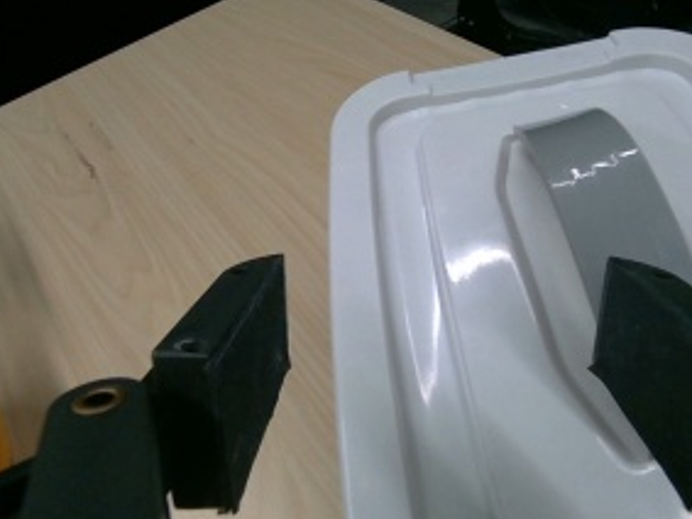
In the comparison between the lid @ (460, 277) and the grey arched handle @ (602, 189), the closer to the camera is the grey arched handle.
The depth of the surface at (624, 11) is 1489 millimetres.
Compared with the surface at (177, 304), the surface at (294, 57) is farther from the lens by 171 millimetres.
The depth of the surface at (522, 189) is 179 millimetres.
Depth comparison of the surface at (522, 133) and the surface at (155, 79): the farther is the surface at (155, 79).
